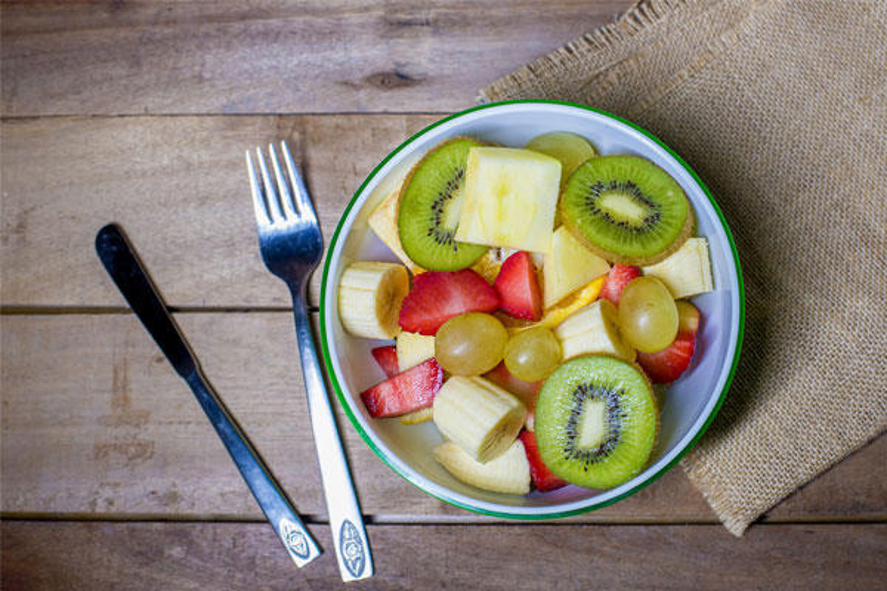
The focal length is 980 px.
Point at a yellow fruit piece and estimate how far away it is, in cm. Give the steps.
Pixel: (509, 198)
Endpoints: (501, 246), (518, 149)
Size in pixels = sqrt((518 - 501)^2 + (246 - 149)^2) = 98 px
Real size ≈ 3.5 cm
Distance from the camera = focal length * real size / size in pixels = 980 * 3.5 / 98 = 35.0 cm
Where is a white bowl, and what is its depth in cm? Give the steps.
Pixel: (425, 438)
Endpoints: (321, 331), (741, 290)
Size in pixels = sqrt((741 - 321)^2 + (331 - 290)^2) = 422 px
Real size ≈ 15.7 cm
Distance from the camera = focal length * real size / size in pixels = 980 * 15.7 / 422 = 36.5 cm
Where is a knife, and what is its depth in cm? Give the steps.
Pixel: (203, 389)
Endpoints: (102, 229), (309, 560)
Size in pixels = sqrt((309 - 102)^2 + (560 - 229)^2) = 390 px
Real size ≈ 17.3 cm
Distance from the camera = focal length * real size / size in pixels = 980 * 17.3 / 390 = 43.5 cm
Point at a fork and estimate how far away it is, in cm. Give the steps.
Pixel: (294, 269)
Endpoints: (271, 145), (357, 579)
Size in pixels = sqrt((357 - 271)^2 + (579 - 145)^2) = 442 px
Real size ≈ 19.4 cm
Distance from the camera = focal length * real size / size in pixels = 980 * 19.4 / 442 = 43.0 cm
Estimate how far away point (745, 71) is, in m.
0.414
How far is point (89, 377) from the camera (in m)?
0.447
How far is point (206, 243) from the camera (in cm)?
44.4
